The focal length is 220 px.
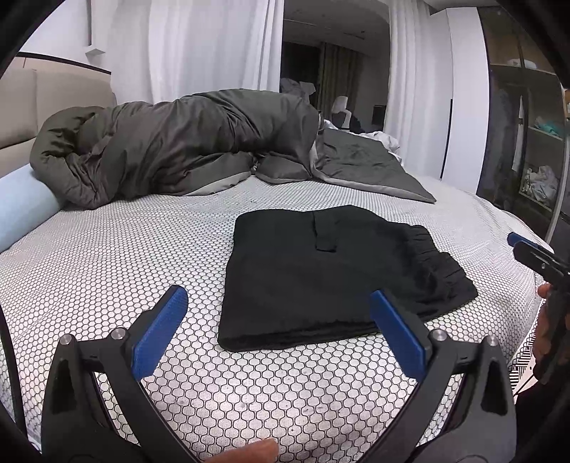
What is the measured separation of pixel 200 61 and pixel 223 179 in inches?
70.08

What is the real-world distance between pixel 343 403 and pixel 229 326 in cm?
12.9

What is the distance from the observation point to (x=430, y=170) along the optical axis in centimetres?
220.6

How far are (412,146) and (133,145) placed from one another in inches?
112.64

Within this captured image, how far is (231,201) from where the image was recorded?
0.585 m

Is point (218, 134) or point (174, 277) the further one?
point (218, 134)

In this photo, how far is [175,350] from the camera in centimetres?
17.3

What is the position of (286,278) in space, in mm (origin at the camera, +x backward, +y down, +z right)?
(-261, 60, 9)

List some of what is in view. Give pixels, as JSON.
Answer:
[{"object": "honeycomb-patterned bed cover", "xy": [107, 270]}]

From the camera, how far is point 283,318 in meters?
0.207

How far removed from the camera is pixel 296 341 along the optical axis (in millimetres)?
199

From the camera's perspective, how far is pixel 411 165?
7.634 feet

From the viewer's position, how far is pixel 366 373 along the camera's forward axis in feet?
0.547

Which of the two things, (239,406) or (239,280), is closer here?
(239,406)

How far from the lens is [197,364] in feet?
0.542

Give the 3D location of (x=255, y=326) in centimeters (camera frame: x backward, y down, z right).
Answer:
(-19.5, 9.4, -2.2)

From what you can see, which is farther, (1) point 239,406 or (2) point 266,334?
(2) point 266,334

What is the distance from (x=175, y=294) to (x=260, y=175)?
74.6cm
